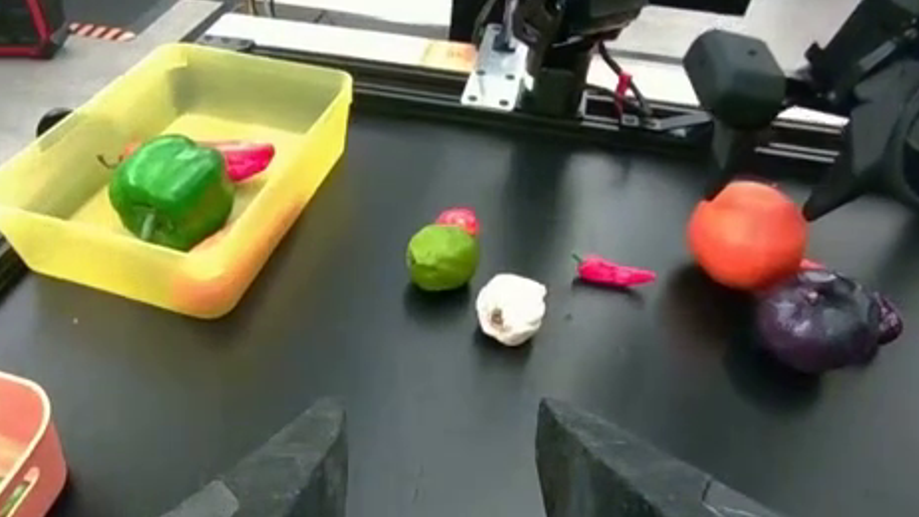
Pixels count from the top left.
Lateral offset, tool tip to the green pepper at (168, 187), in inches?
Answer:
Best guess: 6.2 in left.
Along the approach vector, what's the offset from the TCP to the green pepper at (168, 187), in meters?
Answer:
0.341 m forward.
